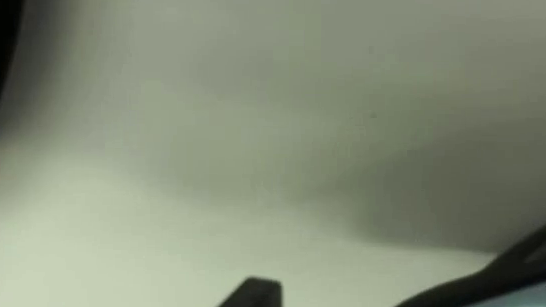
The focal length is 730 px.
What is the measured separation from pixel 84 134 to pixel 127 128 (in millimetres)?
11

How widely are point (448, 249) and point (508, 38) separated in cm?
5.4

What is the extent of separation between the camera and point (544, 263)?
146 mm

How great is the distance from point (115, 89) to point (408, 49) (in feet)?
0.23

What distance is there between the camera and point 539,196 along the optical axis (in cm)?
17.9

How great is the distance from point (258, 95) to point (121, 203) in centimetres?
4.4

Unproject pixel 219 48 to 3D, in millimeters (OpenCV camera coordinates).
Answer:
(-13, -25, 178)

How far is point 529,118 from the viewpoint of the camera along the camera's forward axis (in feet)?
0.58

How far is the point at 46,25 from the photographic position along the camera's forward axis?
0.18 m

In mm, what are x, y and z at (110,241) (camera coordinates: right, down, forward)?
(-41, 22, 187)

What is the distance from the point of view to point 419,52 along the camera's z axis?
0.576 feet

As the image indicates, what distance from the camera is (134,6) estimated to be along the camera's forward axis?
0.18 m

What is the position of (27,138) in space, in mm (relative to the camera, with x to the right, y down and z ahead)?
(-60, -4, 184)

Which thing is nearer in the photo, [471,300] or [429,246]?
[471,300]

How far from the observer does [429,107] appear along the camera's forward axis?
6.98 inches

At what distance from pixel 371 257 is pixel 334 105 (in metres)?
0.04

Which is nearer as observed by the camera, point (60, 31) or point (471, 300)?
point (471, 300)

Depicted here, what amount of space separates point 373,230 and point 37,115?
87 millimetres

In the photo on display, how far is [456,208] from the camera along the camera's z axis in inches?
7.11

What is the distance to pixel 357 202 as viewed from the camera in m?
0.18

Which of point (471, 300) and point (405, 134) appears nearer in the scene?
point (471, 300)
